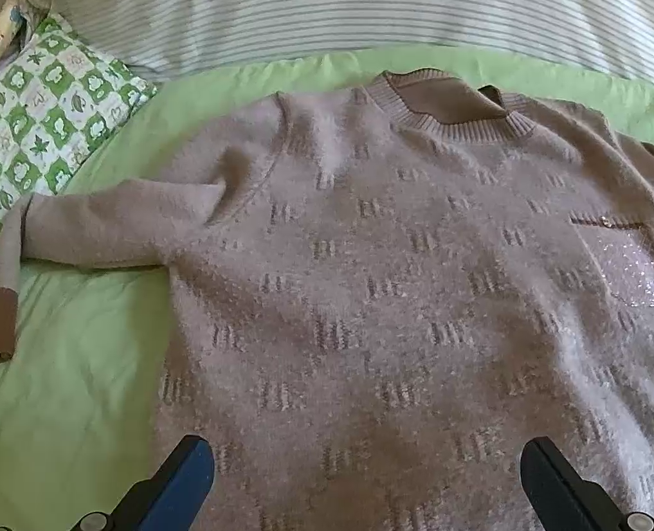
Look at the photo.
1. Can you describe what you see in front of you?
A brownish-pink long-sleeved top with a ribbed round neckline is spread out on a light green sheet. A green and white checked item with little animal pictures lies at the upper left, and striped fabric runs along the top. My two gripper fingers show at the bottom edge.
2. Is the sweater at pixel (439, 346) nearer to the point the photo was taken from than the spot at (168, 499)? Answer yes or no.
no
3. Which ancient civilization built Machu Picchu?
The Inca.
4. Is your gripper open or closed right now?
It's open.
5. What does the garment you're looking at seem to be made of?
It seems to be made of a soft, fuzzy knitted fabric.
